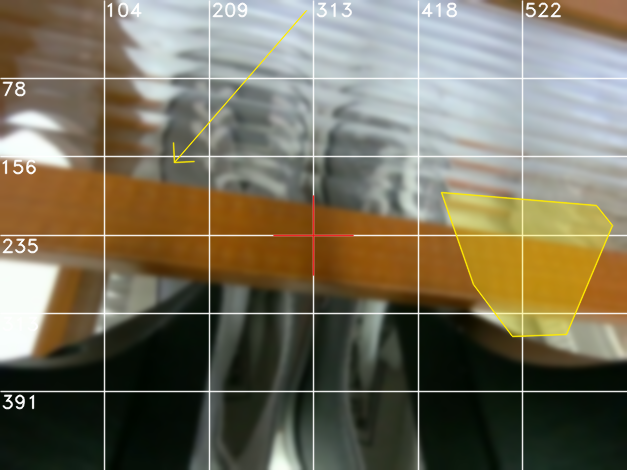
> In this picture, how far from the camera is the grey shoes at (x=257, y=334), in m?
0.165 meters
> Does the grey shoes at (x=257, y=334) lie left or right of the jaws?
Left
